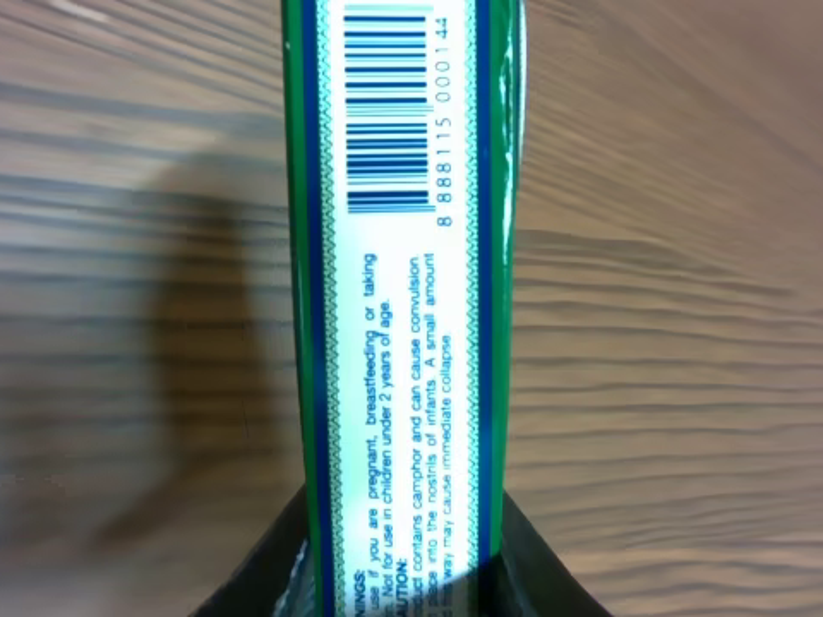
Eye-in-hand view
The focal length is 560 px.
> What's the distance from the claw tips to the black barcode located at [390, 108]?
65mm
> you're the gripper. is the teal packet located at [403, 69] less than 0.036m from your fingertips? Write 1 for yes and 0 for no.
0
